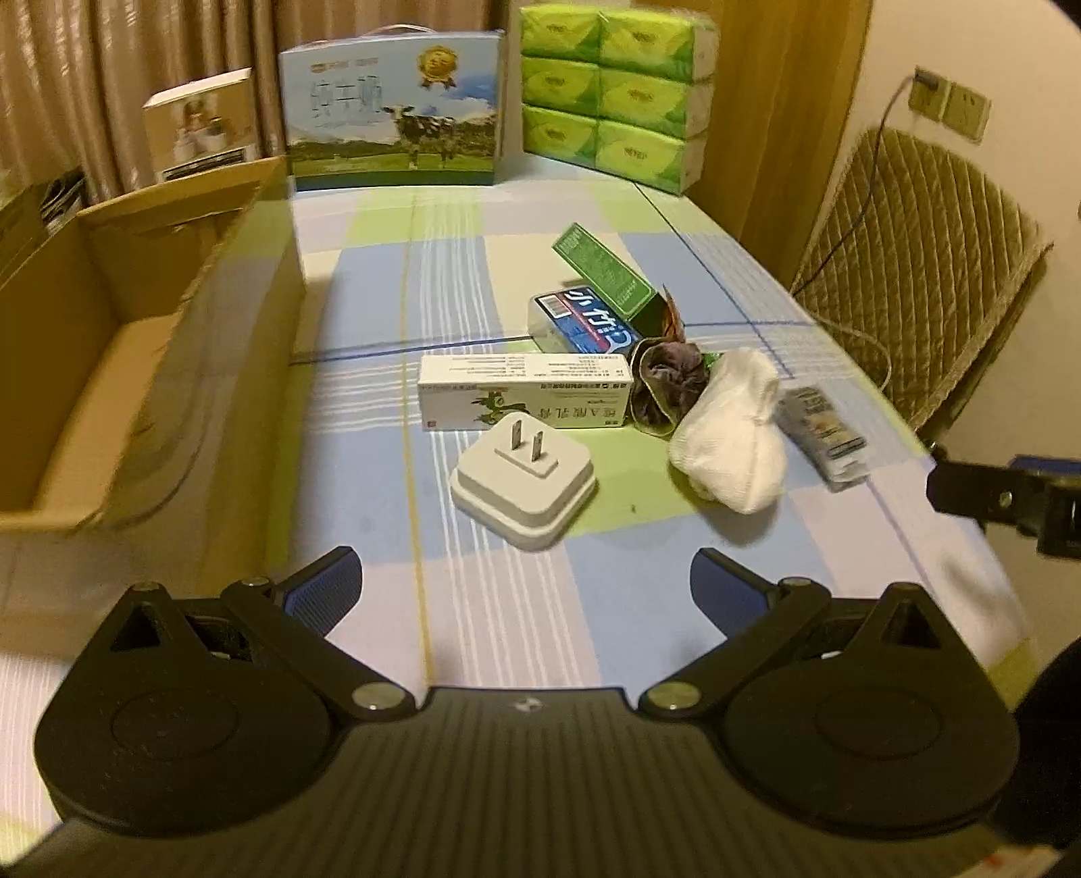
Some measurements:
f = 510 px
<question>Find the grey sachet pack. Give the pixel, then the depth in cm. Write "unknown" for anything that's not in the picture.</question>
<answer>x=823, y=431, 29.4 centimetres</answer>
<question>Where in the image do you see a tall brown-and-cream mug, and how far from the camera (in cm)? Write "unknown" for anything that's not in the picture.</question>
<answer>unknown</answer>
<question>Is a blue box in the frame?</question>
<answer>Yes.</answer>
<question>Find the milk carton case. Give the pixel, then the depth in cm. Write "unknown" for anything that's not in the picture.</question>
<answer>x=394, y=111, 50.9 centimetres</answer>
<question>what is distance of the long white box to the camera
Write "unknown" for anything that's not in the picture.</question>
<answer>Approximately 29.7 centimetres.</answer>
